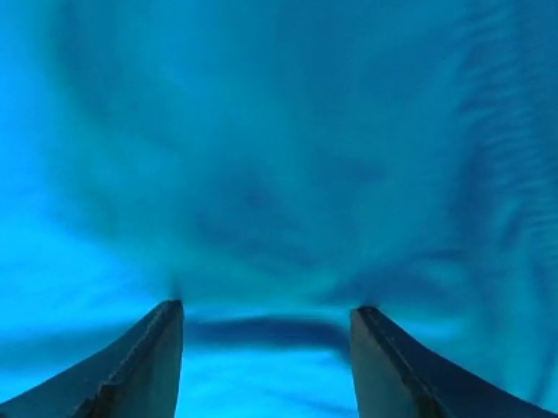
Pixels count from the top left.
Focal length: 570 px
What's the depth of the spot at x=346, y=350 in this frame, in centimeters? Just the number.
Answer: 16.4
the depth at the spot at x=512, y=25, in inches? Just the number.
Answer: 4.0
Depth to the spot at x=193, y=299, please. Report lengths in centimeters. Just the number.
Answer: 15.7
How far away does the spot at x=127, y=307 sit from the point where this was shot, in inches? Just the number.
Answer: 6.3
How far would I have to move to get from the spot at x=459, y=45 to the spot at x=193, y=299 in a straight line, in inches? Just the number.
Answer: 3.7
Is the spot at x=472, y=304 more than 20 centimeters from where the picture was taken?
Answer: No.
